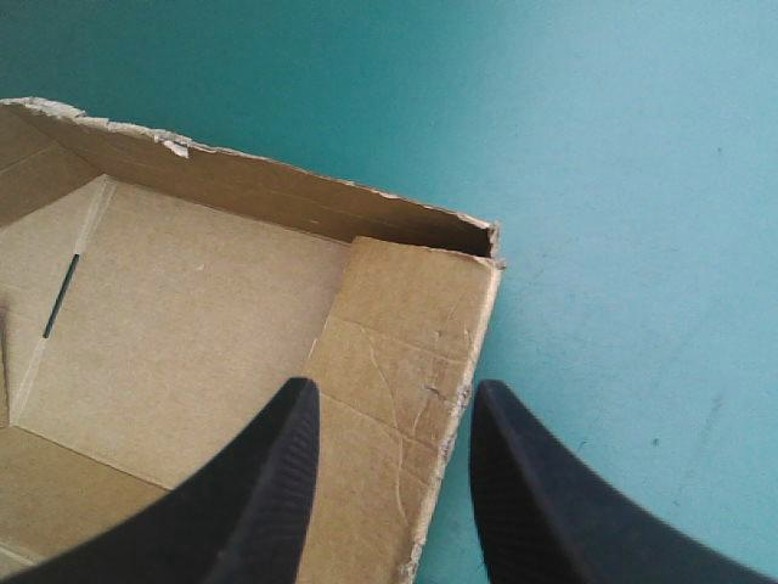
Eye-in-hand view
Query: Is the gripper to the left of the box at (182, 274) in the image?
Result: No.
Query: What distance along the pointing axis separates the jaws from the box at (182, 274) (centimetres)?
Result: Around 25.2 cm forward.
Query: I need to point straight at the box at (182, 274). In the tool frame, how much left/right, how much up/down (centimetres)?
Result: Move 13.2 cm left and 6.8 cm down.
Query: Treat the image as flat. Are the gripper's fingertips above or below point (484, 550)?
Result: The gripper's fingertips appear above point (484, 550) in the image.
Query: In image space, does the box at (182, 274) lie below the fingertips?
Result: No.
